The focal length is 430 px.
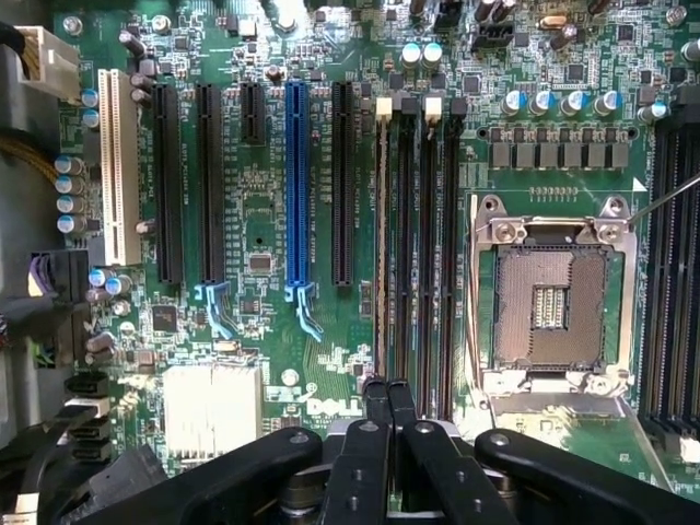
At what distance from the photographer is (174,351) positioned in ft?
0.686

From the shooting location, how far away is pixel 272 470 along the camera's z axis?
91 mm

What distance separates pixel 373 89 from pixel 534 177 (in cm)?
8.3

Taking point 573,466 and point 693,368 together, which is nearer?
point 573,466

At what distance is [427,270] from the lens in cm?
19.7

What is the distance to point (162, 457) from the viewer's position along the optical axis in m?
0.214

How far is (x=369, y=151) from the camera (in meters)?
0.196

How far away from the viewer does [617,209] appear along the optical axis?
0.194m

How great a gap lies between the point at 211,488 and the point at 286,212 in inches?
5.30

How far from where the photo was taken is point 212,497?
8.0 cm

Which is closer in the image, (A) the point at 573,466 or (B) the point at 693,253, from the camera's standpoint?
(A) the point at 573,466

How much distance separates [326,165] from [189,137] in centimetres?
6.5

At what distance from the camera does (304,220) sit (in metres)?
0.197

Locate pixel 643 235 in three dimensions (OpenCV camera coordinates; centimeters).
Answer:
(13.4, -1.4, 19.4)

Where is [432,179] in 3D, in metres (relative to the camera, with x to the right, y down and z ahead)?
(0.037, -0.039, 0.193)

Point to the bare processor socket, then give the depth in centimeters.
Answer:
[551,304], 19.7 centimeters

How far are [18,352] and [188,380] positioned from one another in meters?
0.077

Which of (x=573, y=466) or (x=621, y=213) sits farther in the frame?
(x=621, y=213)
